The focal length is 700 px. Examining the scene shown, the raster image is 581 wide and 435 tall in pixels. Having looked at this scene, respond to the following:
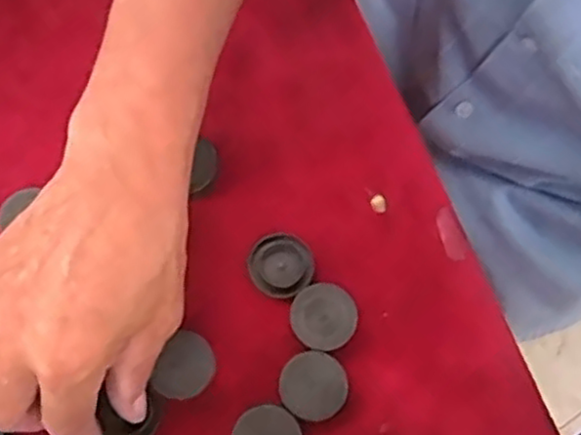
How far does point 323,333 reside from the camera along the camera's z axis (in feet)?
1.133

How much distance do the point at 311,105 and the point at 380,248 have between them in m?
0.085

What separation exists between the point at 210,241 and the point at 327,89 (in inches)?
4.10

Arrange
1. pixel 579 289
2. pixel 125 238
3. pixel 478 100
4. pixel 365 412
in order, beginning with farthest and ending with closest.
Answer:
1. pixel 579 289
2. pixel 478 100
3. pixel 365 412
4. pixel 125 238

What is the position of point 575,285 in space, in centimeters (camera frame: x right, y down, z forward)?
(20.8, 4.9, 51.4)

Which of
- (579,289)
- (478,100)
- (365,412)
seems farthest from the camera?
(579,289)

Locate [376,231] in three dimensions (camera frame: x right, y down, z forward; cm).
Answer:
(4.5, 0.7, 37.0)

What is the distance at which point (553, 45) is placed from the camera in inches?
14.68

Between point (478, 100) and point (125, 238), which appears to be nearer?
point (125, 238)

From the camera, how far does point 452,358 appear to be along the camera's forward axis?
1.172 feet

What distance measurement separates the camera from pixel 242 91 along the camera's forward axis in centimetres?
37.9

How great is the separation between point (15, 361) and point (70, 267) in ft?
0.144

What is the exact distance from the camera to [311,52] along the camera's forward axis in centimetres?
38.4

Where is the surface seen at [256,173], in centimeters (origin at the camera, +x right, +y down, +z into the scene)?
(-1.8, -2.4, 37.3)

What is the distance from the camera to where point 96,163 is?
0.284 m

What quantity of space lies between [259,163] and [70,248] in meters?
0.126

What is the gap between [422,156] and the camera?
37.6 cm

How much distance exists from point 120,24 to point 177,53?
2.9cm

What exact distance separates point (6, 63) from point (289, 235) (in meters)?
0.180

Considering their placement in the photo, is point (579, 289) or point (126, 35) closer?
point (126, 35)

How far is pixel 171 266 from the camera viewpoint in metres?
0.292

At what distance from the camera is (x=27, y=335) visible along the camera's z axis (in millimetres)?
273

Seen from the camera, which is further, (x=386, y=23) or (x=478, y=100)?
(x=386, y=23)
